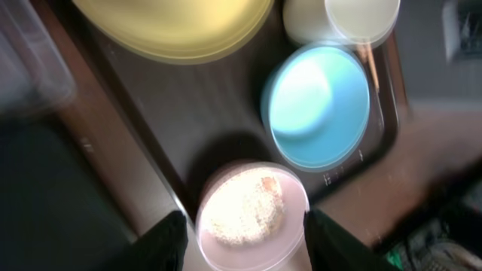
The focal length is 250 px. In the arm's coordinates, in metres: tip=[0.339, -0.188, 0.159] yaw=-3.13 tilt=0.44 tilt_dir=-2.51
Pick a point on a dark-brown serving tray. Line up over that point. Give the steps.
Dark-brown serving tray: pixel (190, 105)
Going straight down, the gripper lands at: (182, 138)
Gap right in the picture ≈ 0.008 m
Gap up in the picture ≈ 0.033 m
Picture right, in the arm's axes = (cos(yaw), sin(yaw)) = (cos(-3.13), sin(-3.13)) = (-1.000, -0.012)
Picture up, in the arm's axes = (-sin(yaw), cos(yaw)) = (0.012, -1.000)
Move = gap right · picture right + gap up · picture up = 0.008 · (-1.000, -0.012) + 0.033 · (0.012, -1.000) = (-0.008, -0.033) m
New position = tip + move = (0.339, -0.188) + (-0.008, -0.033) = (0.331, -0.221) m
Length of the move = √((-0.008)² + (-0.033)²) = 0.034 m
Lined up before moving (within 0.02 m)? 0.034 ≥ 0.02, so no
